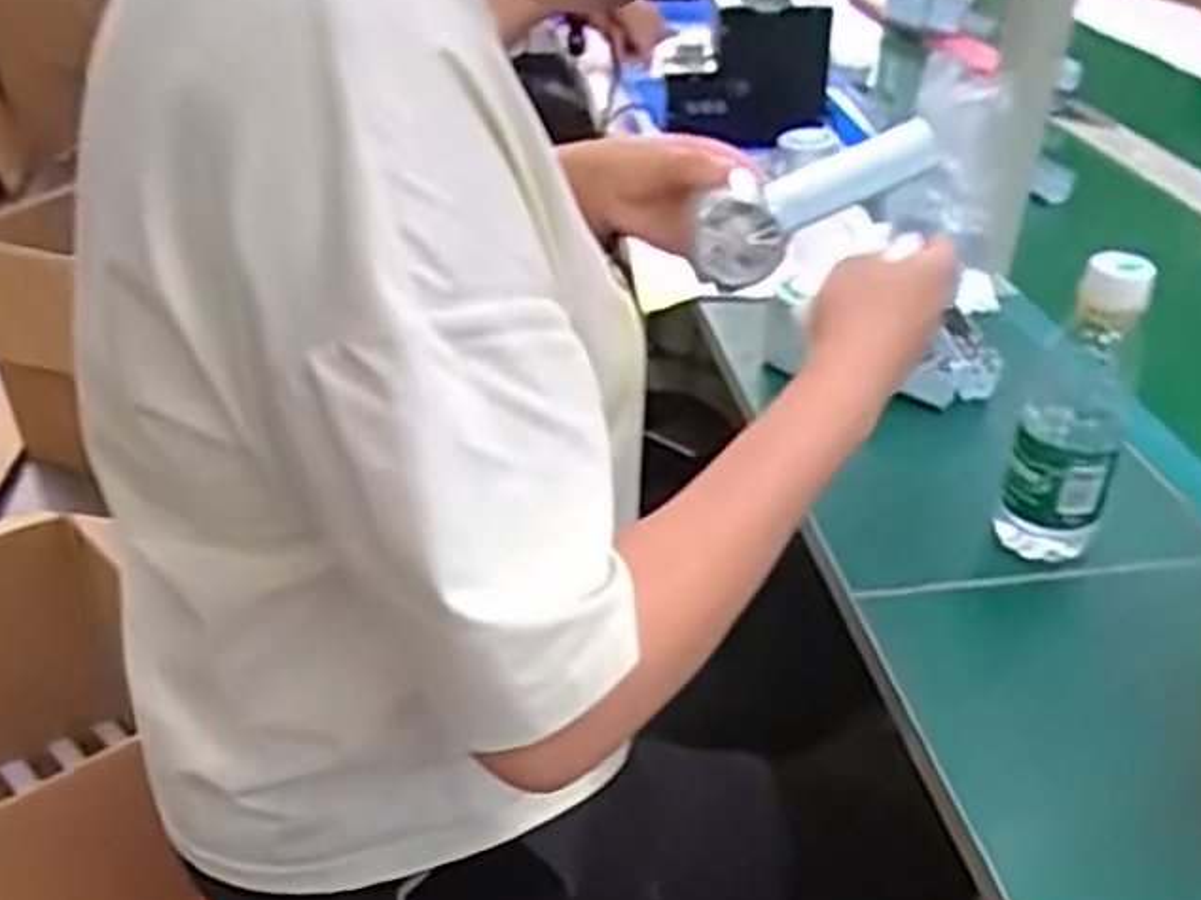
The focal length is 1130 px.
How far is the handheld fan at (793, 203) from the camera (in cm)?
69.5
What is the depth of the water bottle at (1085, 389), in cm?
66.3
